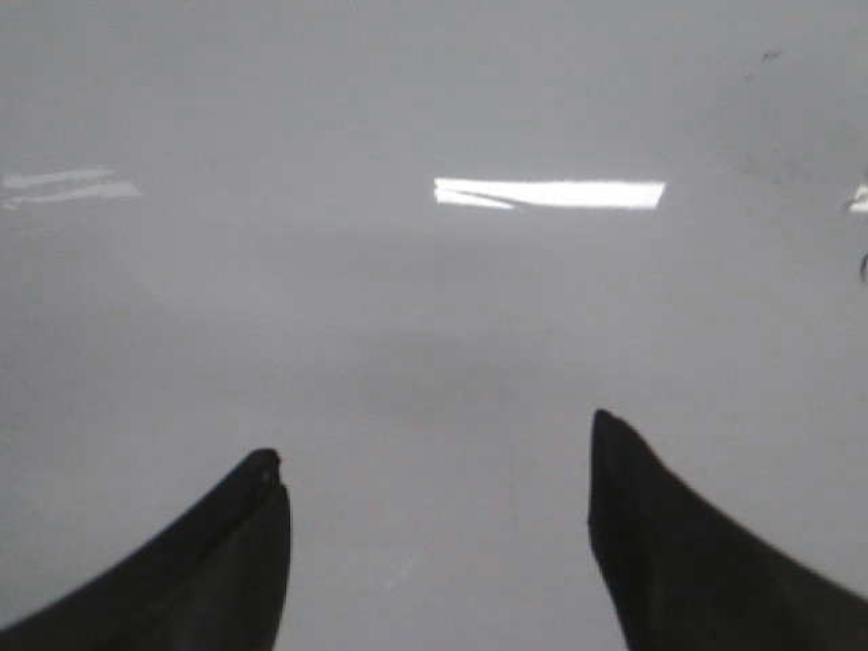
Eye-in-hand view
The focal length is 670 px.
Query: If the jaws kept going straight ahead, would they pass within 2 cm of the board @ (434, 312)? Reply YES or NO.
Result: NO
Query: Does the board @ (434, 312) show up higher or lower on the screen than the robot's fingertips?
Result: higher
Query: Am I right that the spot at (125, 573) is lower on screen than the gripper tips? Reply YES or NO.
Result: YES
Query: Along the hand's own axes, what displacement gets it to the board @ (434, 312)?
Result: left: 0.2 cm; down: 5.9 cm; forward: 24.5 cm
